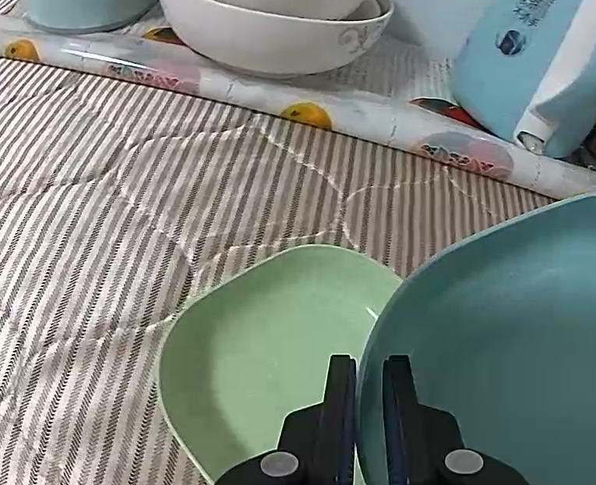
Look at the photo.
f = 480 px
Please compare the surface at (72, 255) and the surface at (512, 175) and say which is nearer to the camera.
I'd say the surface at (72, 255).
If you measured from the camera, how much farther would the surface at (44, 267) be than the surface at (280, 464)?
It's 0.166 meters deeper.
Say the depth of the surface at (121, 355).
Roughly 0.228 meters from the viewpoint.
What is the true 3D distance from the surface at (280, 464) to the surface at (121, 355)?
Around 0.173 meters.
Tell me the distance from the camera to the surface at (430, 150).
The depth is 0.346 meters.
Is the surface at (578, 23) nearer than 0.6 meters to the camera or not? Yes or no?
Yes
